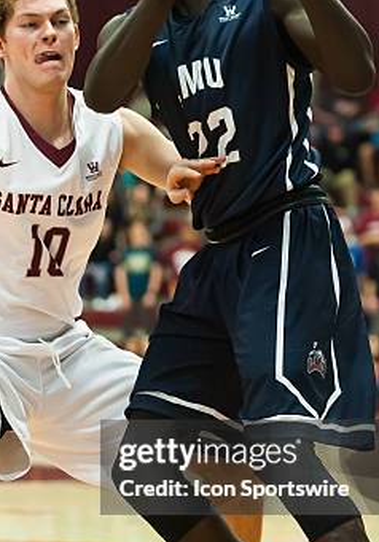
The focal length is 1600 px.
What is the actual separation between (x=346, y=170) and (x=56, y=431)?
13.9 metres

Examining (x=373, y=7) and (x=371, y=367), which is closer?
(x=371, y=367)

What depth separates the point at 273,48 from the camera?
4.58 meters

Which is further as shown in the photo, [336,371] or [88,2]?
[88,2]

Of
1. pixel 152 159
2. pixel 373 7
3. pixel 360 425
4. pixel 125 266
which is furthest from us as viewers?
pixel 373 7

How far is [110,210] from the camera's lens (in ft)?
59.9

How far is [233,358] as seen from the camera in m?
4.80

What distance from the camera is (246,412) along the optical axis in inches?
178

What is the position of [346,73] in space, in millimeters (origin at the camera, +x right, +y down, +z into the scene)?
(414, -522, 4251)

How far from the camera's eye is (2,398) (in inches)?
191

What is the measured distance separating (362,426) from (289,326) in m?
0.35

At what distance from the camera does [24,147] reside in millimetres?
5083

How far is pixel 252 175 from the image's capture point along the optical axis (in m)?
4.62

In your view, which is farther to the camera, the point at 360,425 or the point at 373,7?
the point at 373,7

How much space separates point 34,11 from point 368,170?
46.4 feet

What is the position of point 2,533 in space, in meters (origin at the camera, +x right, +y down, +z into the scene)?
(-0.95, 1.33, 8.09)

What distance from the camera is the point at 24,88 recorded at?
16.9ft

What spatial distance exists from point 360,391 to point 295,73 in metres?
0.93

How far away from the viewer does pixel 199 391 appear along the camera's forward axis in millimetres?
4764

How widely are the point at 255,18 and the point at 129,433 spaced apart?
1301mm

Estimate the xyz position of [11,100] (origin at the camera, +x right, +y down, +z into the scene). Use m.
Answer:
(-0.57, -0.55, 5.16)

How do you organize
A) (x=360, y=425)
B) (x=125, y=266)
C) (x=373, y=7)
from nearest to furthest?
(x=360, y=425) < (x=125, y=266) < (x=373, y=7)

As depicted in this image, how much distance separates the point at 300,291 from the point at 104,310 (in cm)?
1222
